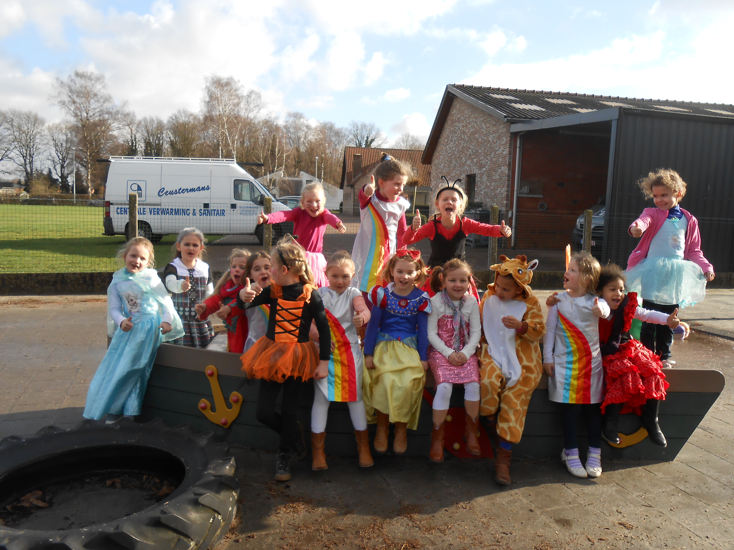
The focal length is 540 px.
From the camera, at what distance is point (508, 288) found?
319 cm

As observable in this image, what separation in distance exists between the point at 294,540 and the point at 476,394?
1227 mm

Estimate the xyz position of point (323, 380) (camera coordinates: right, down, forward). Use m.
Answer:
(-0.24, 0.59, 3.00)

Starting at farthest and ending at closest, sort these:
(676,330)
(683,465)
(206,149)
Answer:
(206,149) → (676,330) → (683,465)

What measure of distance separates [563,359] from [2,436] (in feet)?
11.4

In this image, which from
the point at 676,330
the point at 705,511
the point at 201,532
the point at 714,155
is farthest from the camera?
the point at 714,155

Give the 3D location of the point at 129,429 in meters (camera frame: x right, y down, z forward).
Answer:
(-1.21, 0.79, 2.76)

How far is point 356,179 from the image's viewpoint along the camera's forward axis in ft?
144

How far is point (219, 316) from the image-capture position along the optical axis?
3.36 meters

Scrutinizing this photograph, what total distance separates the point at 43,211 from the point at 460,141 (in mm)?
13841

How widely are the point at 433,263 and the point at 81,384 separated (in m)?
3.03

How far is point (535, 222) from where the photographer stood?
1567 centimetres

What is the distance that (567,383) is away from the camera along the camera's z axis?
3.04 metres

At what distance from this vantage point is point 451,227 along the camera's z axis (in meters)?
4.01

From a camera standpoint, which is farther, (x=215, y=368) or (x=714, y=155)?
(x=714, y=155)

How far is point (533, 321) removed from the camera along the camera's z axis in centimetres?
307

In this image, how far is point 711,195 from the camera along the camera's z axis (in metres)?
11.9

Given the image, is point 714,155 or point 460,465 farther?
point 714,155

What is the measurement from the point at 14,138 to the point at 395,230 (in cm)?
7283

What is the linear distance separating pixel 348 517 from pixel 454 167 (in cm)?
1924

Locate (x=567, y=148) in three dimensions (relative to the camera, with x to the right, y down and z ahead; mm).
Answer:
(6149, -3888, 16292)

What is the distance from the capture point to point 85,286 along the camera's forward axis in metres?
8.77

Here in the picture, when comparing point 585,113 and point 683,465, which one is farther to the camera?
point 585,113
